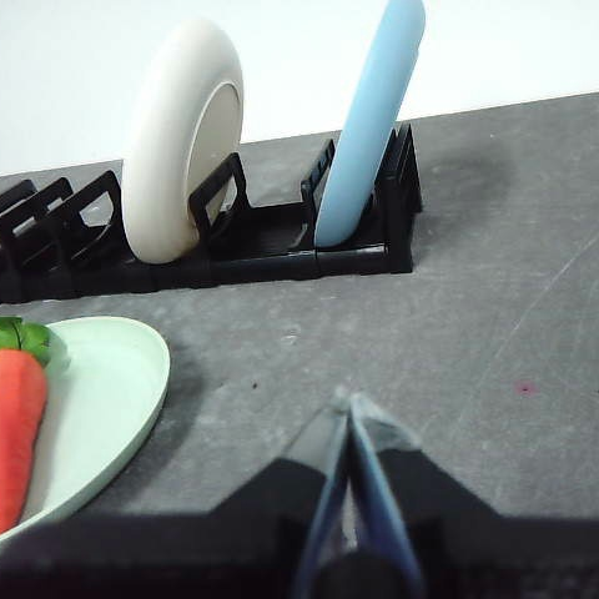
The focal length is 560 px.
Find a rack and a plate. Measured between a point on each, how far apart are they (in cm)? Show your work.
Rack: pixel (48, 256), depth ≈ 52.1 cm
Plate: pixel (189, 106), depth ≈ 37.7 cm
Offset across the image ≈ 19.3 cm
Depth offset = 52.1 − 37.7 = 14.4 cm
Total distance = √(offset across the image² + depth offset²) = √(19.3² + 14.4²) = 24.1 cm
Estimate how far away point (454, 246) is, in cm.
44.1
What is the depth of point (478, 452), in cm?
27.0
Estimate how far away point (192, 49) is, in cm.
37.4
